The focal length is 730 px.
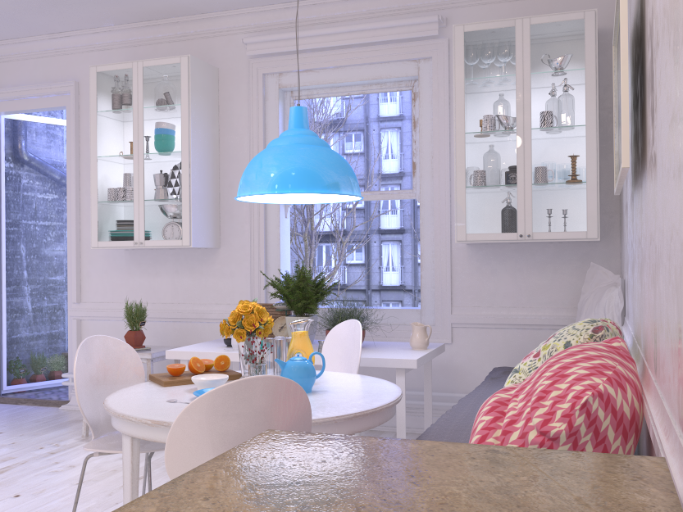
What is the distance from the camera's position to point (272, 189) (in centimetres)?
295

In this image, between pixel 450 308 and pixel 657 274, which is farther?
pixel 450 308

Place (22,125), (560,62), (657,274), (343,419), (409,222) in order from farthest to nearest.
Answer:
(409,222) > (22,125) > (560,62) > (343,419) > (657,274)

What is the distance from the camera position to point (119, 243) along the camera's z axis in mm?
5127

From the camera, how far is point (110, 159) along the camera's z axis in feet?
16.9

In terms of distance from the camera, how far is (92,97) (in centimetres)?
520

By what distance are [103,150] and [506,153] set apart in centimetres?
281

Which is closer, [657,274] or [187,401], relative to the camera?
[657,274]

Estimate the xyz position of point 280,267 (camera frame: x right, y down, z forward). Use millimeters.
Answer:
(-438, 82, 5192)

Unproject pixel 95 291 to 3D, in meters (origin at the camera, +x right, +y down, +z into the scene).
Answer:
(-1.91, 0.27, 5.67)

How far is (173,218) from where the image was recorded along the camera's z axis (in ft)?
16.4

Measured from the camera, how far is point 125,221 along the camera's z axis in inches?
201

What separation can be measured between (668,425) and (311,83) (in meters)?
4.08

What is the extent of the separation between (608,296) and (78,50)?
14.2 feet

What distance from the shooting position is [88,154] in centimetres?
569

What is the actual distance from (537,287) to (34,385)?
4.47 metres

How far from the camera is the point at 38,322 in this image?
651cm

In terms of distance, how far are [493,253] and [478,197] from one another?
20.2 inches

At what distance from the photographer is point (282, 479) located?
1.00 metres

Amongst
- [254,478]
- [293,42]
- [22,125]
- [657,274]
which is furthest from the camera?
[22,125]

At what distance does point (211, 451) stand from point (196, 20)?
4.18 m

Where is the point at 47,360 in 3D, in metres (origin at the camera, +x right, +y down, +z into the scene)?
(-2.64, 0.93, 6.56)

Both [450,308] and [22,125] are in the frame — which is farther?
[22,125]
